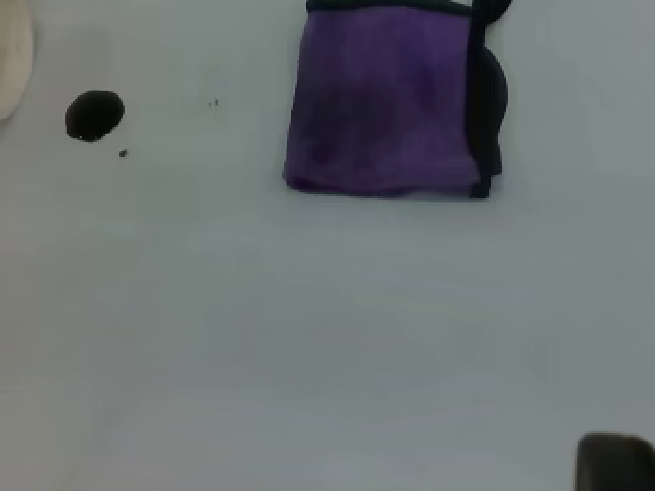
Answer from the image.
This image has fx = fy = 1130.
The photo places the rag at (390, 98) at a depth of 0.58 metres.
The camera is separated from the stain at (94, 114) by 0.61 metres.
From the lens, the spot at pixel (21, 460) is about 0.52 metres away.
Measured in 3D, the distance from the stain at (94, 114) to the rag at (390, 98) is 0.16 metres.
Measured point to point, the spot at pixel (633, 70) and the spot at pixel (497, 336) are 0.17 metres apart.
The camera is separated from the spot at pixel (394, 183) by 0.56 metres.
